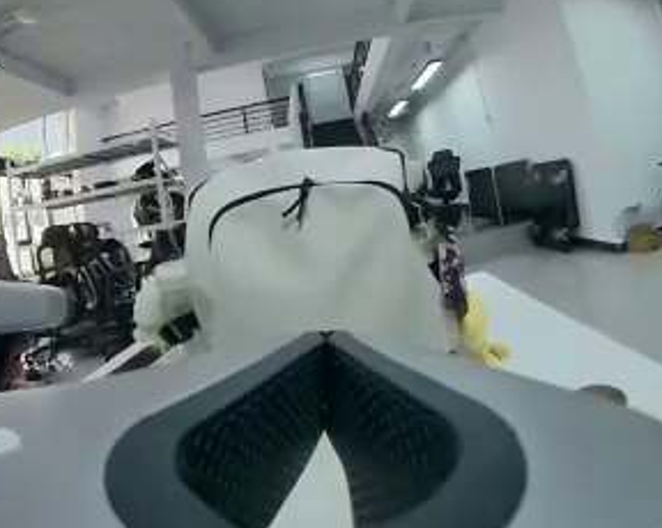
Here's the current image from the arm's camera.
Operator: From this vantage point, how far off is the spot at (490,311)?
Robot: 603 millimeters
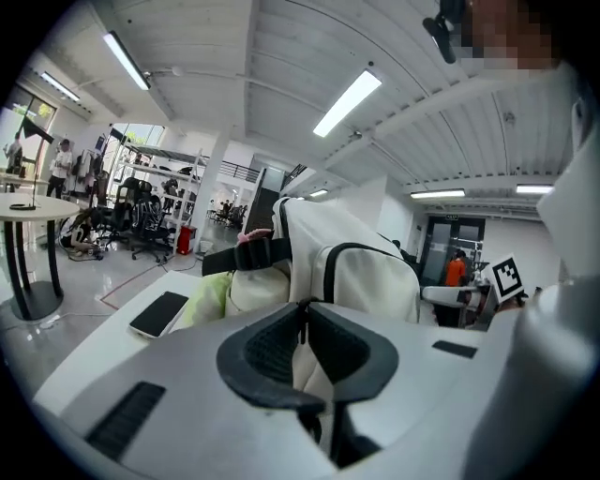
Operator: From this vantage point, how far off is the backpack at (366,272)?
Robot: 174 millimeters
